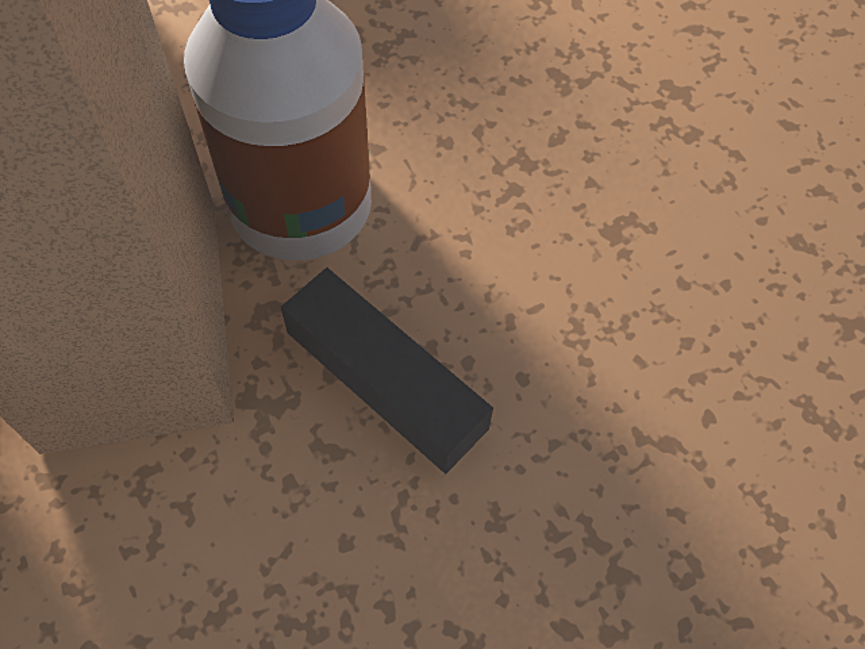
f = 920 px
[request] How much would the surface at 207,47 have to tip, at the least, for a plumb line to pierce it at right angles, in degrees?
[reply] 57
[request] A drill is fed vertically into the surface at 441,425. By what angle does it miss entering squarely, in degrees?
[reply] 0
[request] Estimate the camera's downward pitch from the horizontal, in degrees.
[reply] 62
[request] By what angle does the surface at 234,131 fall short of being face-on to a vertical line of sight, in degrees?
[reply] 90
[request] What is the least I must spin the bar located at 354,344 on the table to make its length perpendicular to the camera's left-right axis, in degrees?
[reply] 49
